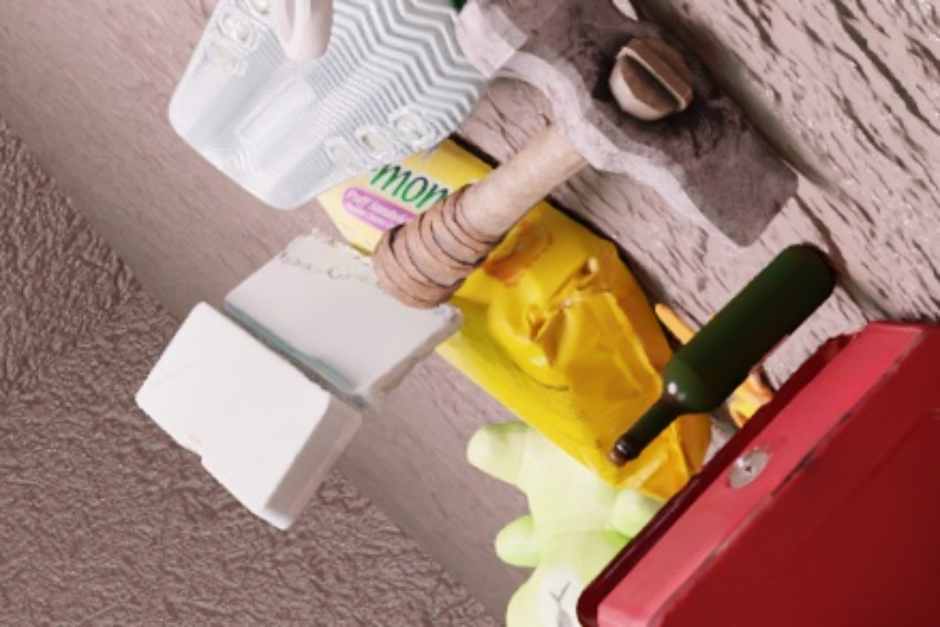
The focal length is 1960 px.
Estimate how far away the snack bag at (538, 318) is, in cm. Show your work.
Opposite edges: (348, 184), (702, 467)
Actual span ~ 23.2 cm
Span in pixels = sqrt((702 - 348)**2 + (467 - 184)**2) = 453 px
Distance = focal length * actual span / span in pixels = 1960 * 23.2 / 453 = 100.4 cm
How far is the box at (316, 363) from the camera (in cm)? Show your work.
Opposite edges: (371, 263), (202, 465)
Actual span ~ 13.0 cm
Span in pixels = sqrt((371 - 202)**2 + (465 - 263)**2) = 263 px
Distance = focal length * actual span / span in pixels = 1960 * 13.0 / 263 = 96.9 cm
